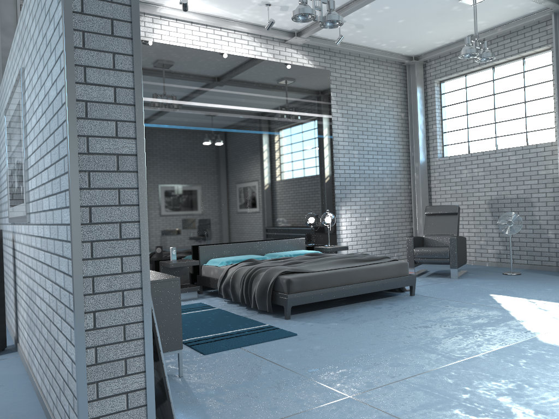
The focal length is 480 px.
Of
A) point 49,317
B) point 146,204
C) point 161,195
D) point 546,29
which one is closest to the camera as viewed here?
point 146,204

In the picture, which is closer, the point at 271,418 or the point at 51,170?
the point at 51,170

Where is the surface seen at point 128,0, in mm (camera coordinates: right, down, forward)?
(-651, -900, 2088)

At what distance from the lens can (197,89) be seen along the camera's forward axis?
6.97m

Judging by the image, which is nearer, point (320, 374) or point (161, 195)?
point (320, 374)

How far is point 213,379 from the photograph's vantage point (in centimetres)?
322

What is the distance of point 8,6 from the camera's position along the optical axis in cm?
562

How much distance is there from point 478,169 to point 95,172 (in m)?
7.87

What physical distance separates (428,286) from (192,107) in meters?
4.14

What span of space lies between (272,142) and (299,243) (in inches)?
65.3

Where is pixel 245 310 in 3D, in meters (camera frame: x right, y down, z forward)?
(-0.39, 1.14, 5.50)

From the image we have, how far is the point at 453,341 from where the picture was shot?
389 cm

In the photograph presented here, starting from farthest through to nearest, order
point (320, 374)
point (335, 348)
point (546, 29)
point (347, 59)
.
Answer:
1. point (347, 59)
2. point (546, 29)
3. point (335, 348)
4. point (320, 374)

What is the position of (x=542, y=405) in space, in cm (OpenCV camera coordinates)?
(142, 106, 261)

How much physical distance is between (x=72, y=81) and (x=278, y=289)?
3.53 m

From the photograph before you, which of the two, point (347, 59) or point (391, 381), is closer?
point (391, 381)

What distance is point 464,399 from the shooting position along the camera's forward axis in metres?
2.74

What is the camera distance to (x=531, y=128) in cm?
796

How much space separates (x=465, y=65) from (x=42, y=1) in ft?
26.0

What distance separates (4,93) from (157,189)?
2.41 metres

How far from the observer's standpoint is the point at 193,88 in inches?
273

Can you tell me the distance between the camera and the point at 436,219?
797 centimetres

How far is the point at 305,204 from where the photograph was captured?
7976mm
